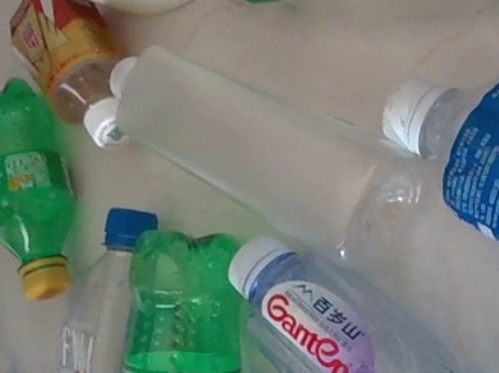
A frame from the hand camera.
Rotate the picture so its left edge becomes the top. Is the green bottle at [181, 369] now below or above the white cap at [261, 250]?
above
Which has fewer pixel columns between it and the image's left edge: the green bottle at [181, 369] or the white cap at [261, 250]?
the green bottle
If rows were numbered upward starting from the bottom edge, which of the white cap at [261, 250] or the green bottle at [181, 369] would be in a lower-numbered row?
the green bottle
